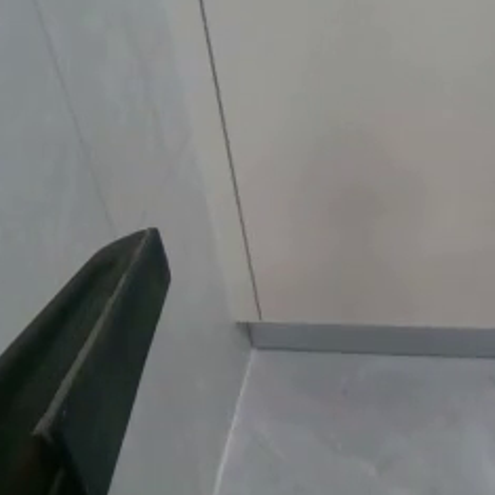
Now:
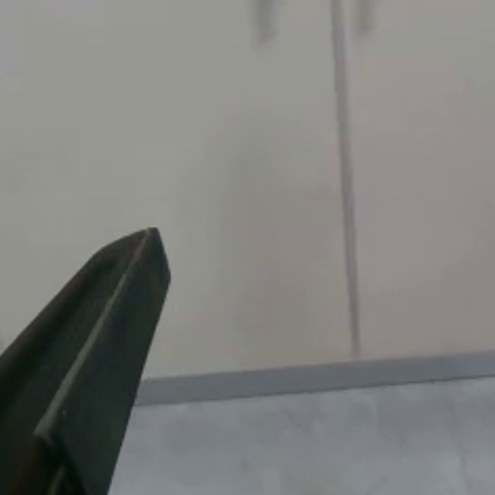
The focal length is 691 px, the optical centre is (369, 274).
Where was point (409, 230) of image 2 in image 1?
out of view
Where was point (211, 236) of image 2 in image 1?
[476, 193]
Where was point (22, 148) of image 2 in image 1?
[333, 93]
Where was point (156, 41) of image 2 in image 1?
[483, 1]
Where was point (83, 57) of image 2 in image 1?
[413, 12]
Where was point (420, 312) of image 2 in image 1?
out of view
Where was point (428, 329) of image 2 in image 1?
out of view
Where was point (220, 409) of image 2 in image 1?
[426, 365]
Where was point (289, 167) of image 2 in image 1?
out of view
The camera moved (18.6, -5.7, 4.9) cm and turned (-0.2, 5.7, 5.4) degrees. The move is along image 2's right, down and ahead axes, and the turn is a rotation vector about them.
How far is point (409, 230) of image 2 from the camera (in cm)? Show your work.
In image 1: out of view, so can't triangulate
Depth by eye ≈ 70.1 cm
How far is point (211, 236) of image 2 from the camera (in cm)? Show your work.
In image 1: (476, 193)
Lens distortion: small
With the camera's turn undone = (476, 193) rotated by (0.2, -5.7, -5.4) degrees = (398, 185)
Disparity in x = 398 − 211 = 187 px
Pixels from centre = 398 − 369 = 29 px
Depth = (focal length × move right − pixels from centre × move ahead) / disparity = (691 × 18.6 − 29 × 4.9) / 187 = (12852.6 − 142.1) / 187 = 12710.5 / 187 = 68.0 cm
